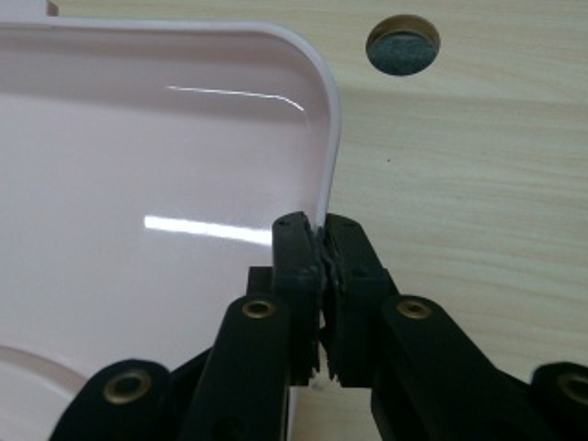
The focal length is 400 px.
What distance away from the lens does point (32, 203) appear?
190mm

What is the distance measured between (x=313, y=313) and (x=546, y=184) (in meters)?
0.221

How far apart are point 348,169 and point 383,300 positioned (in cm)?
19.7

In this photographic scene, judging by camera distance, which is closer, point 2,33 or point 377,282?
point 377,282

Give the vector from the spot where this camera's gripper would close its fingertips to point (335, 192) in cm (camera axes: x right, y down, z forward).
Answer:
(2.2, -2.5, 15.1)

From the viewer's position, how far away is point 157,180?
0.178 metres

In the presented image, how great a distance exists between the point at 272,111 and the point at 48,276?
5.16 inches

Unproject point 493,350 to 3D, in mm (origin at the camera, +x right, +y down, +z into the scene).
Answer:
(111, 72, 226)

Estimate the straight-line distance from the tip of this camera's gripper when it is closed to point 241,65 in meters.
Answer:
0.073

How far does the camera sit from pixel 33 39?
167mm

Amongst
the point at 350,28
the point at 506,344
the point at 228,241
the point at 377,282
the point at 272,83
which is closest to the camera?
the point at 377,282

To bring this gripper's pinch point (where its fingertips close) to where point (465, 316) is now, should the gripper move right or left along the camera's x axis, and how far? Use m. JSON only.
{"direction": "right", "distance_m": 0.094}

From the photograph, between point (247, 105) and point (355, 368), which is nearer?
point (355, 368)

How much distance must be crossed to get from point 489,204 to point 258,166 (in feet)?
0.502

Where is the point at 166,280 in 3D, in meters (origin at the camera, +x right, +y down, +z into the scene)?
(-0.057, 0.027, 0.176)

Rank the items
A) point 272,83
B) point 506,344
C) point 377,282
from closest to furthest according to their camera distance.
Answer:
point 377,282, point 272,83, point 506,344

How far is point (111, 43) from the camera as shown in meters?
0.156

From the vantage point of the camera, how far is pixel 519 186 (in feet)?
0.799

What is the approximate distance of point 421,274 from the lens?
0.242 metres

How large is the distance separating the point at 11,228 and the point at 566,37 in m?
0.342

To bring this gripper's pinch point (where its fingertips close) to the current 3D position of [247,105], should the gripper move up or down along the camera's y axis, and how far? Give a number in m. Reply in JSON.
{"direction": "up", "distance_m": 0.054}

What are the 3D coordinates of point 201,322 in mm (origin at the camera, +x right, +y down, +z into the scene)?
(-41, 45, 175)

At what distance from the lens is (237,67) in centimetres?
14.5

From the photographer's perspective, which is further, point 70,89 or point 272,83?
point 70,89

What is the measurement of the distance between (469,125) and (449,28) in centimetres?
7.4

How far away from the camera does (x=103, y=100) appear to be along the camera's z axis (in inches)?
7.04

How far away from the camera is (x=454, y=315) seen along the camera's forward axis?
0.766 feet
